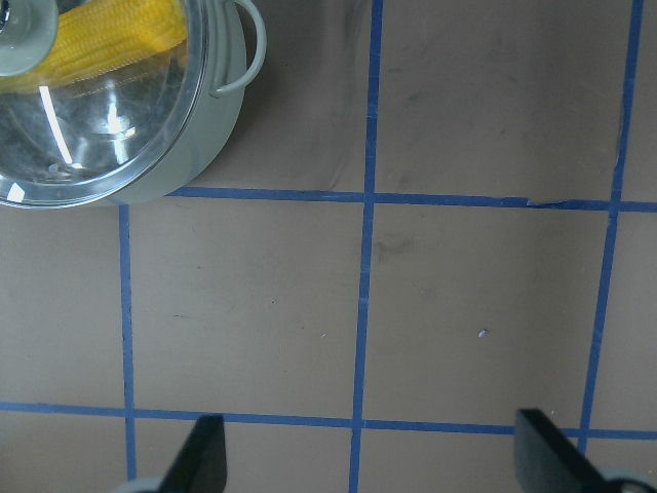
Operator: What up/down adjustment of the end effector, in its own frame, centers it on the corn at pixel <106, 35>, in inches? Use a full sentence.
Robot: In the tool frame, the vertical correction needed to align with the corn at pixel <106, 35> is 7.8 inches up.
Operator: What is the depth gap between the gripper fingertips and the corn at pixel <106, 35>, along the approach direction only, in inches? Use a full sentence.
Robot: The forward offset of the corn at pixel <106, 35> from the gripper's fingertips along the tool axis is 8.5 inches.
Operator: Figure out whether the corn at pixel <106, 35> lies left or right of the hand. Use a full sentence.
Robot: The lateral correction needed for the corn at pixel <106, 35> is to the left.
